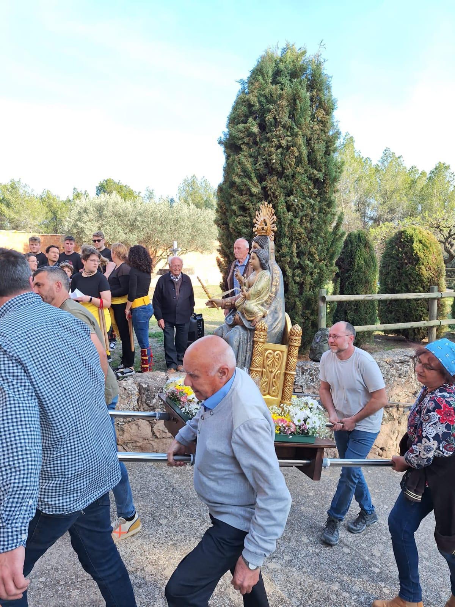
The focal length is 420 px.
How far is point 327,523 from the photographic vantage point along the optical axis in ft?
12.0

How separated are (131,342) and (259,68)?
4.80m

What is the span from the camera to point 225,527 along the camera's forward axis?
1906 mm

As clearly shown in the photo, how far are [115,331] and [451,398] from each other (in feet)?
17.5

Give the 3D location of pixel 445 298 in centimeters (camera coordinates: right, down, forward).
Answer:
(468, -11, 909)

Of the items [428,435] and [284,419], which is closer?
[428,435]

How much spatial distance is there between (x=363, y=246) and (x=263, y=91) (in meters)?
3.25

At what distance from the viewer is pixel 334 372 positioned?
3.77m

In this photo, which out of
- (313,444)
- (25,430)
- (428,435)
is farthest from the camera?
(313,444)

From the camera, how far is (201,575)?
1854mm

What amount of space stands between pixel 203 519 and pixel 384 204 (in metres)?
39.3

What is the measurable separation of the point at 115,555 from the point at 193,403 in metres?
1.58

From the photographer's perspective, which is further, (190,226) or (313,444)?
(190,226)

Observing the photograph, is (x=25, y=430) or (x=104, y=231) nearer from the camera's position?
(x=25, y=430)

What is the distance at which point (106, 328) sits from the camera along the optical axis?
5.61 metres

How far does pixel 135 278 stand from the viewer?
19.5ft

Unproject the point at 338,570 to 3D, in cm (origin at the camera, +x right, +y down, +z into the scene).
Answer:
(84, 204, 323)

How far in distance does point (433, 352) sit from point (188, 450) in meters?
1.58

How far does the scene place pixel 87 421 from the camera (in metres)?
1.90

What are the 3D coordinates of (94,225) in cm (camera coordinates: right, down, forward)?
(-916, -541, 2923)

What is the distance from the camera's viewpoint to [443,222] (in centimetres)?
1691

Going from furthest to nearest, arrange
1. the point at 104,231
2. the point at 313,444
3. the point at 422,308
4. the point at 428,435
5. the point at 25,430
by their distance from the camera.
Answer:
the point at 104,231 > the point at 422,308 > the point at 313,444 > the point at 428,435 > the point at 25,430

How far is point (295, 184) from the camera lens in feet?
21.7
